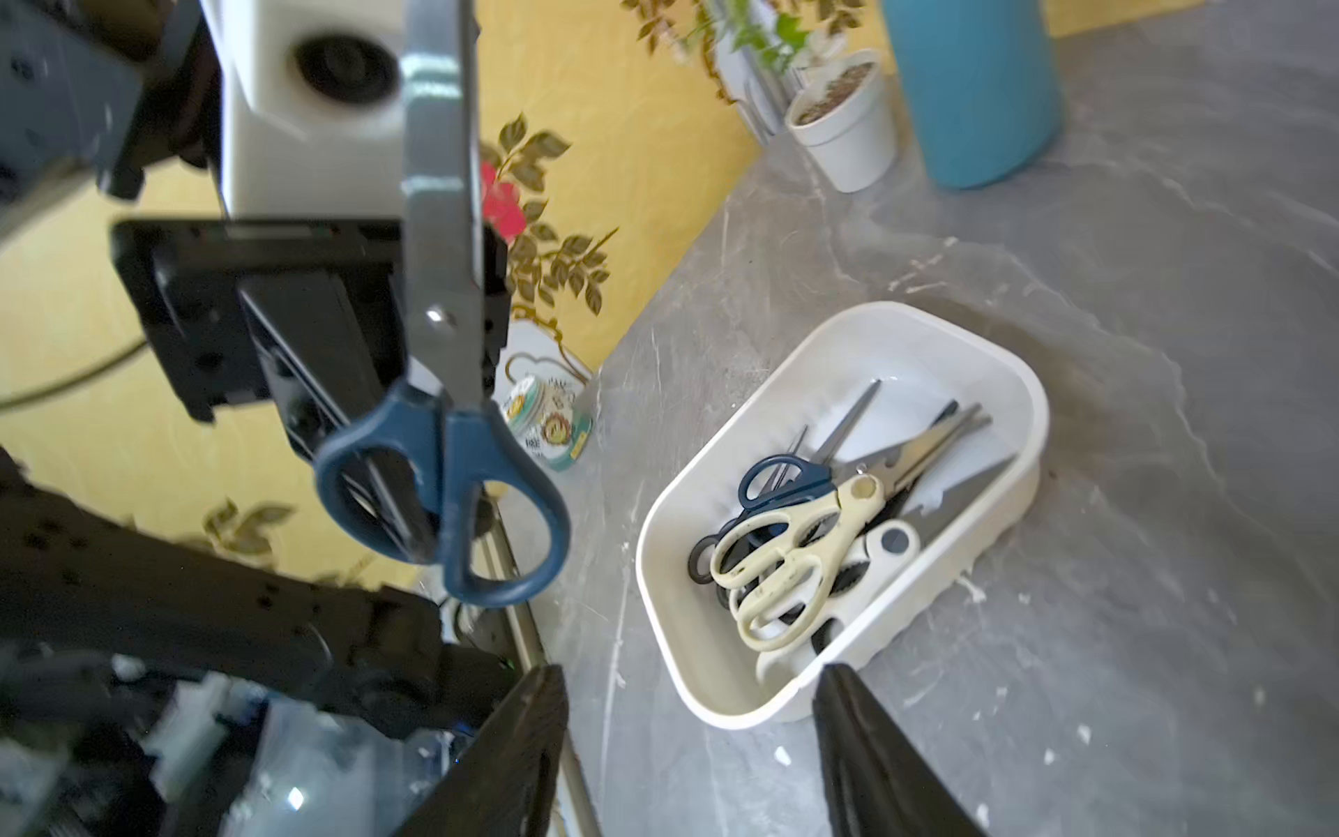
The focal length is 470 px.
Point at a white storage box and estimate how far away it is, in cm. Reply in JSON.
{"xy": [932, 361], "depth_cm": 31.5}
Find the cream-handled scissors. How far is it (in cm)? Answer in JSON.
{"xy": [872, 478], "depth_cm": 29.5}
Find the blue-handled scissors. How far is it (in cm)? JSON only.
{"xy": [434, 420], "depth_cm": 10.0}
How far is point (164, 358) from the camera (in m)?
0.130
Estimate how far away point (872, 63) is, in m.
0.433
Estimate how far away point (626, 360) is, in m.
0.607
